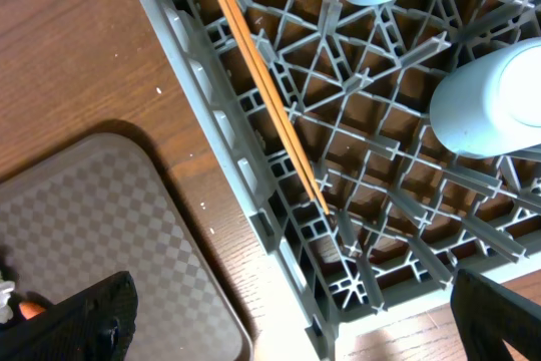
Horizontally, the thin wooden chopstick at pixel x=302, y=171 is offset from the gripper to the right.
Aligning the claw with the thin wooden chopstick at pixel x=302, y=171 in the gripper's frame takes 1.2 centimetres to the right and 4.5 centimetres down.
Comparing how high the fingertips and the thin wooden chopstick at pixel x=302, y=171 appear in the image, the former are lower.
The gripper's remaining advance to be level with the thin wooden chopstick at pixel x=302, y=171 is 19.8 centimetres.
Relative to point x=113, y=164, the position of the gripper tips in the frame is lower.
